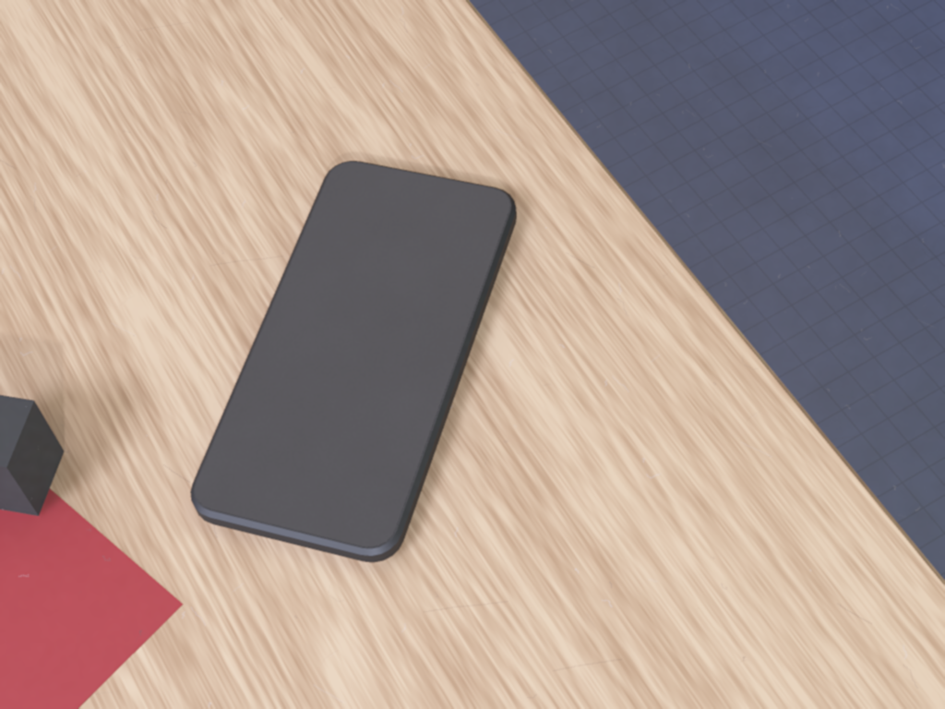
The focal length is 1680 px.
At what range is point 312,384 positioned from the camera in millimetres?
539

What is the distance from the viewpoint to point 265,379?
1.776 feet

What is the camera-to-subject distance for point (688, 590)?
50.0cm

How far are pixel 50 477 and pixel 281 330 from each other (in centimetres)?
8.8

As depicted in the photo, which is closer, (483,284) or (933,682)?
(933,682)

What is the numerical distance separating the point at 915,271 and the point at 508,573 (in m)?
1.077

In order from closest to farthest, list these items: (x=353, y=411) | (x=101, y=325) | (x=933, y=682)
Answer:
1. (x=933, y=682)
2. (x=353, y=411)
3. (x=101, y=325)

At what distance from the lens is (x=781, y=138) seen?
5.232ft

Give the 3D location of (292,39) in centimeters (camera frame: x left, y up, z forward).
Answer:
(6.8, 11.9, 63.1)

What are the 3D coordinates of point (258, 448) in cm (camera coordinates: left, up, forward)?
(6.7, -3.0, 52.8)

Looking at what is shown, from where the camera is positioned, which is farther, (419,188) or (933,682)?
(419,188)

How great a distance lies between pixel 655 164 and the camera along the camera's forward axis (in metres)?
1.590

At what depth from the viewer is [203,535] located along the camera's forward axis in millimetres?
522

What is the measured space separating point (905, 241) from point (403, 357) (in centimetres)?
106.8

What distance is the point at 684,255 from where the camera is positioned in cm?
153.2

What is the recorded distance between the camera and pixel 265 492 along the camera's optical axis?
1.704 ft

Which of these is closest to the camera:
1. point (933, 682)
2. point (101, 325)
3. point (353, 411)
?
point (933, 682)

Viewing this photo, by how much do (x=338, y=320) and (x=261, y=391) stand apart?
0.035m

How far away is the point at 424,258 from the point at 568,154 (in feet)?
0.227

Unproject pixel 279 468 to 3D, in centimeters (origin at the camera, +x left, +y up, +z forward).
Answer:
(6.0, -3.6, 52.3)

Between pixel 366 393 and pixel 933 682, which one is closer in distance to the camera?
pixel 933 682

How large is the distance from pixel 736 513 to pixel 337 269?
0.156 metres

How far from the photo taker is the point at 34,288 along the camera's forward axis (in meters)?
0.578
